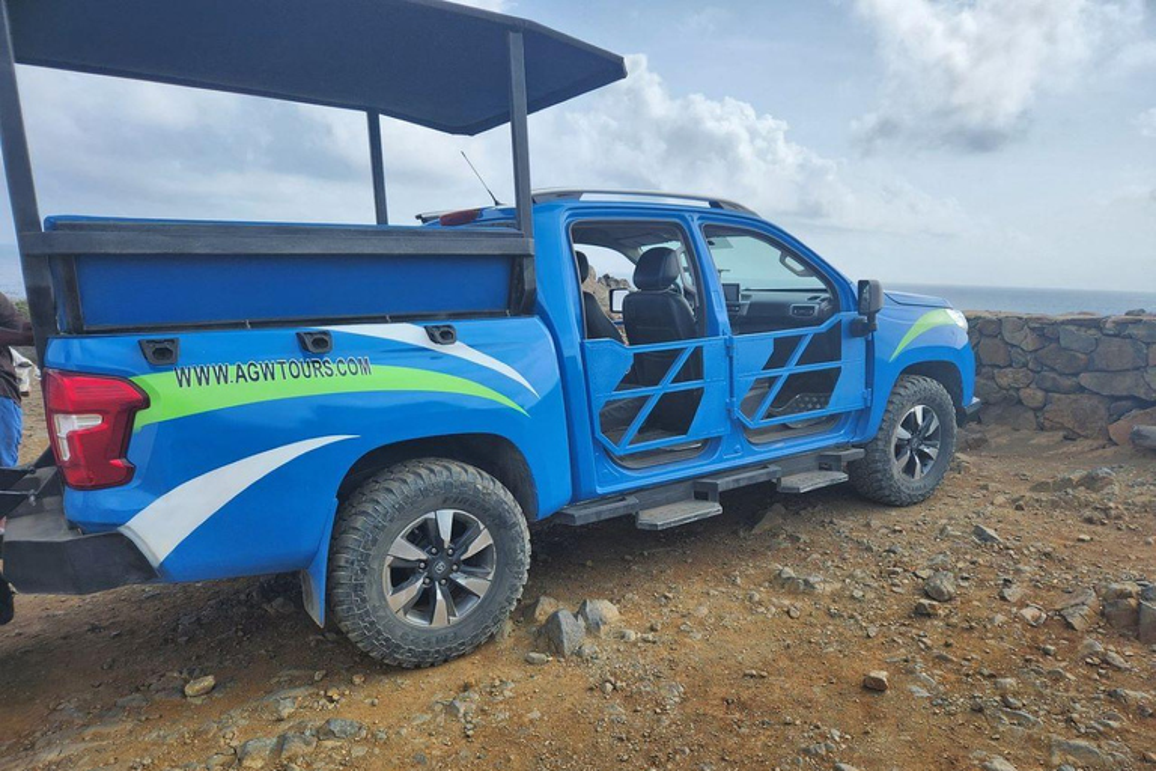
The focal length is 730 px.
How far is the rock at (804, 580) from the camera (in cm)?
375.0
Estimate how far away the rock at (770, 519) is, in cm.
464.1
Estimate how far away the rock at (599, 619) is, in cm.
339.1
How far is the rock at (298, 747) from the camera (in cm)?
251.8
